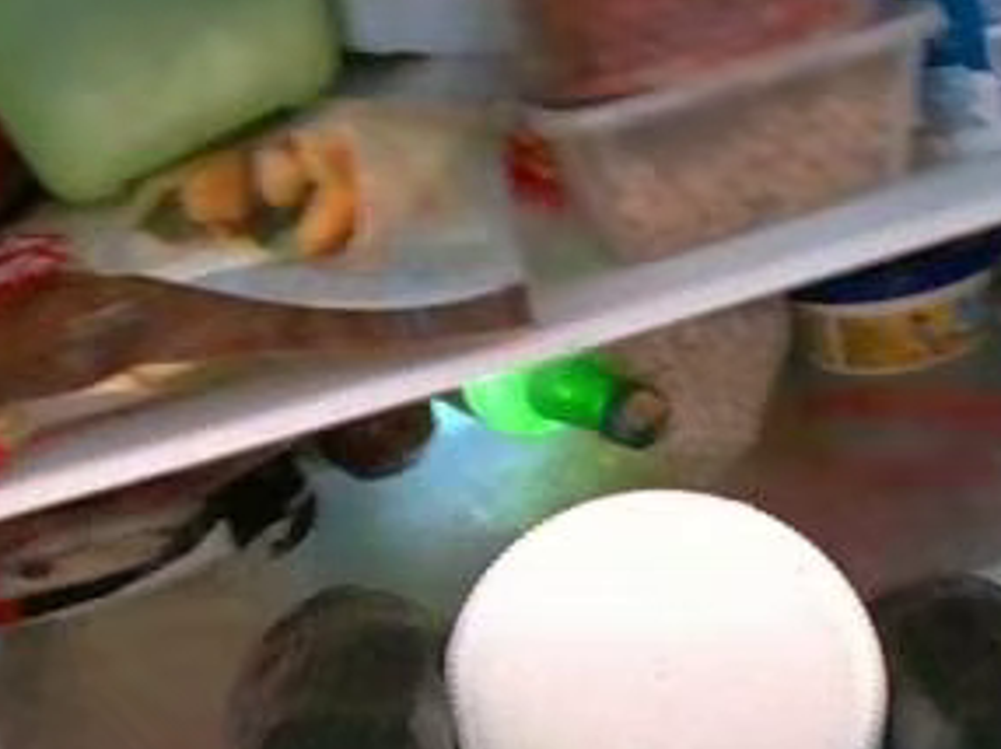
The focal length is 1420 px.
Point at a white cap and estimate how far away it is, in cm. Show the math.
Location: (663, 659)
Edge pixels: (460, 722), (883, 722)
Size in pixels = 883 - 460 = 423 px
Actual size ~ 2.6 cm
Depth = focal length * actual size / size in pixels = 1420 * 2.6 / 423 = 8.7 cm
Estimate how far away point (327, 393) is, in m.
0.38
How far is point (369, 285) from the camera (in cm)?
36.3
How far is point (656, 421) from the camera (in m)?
0.65
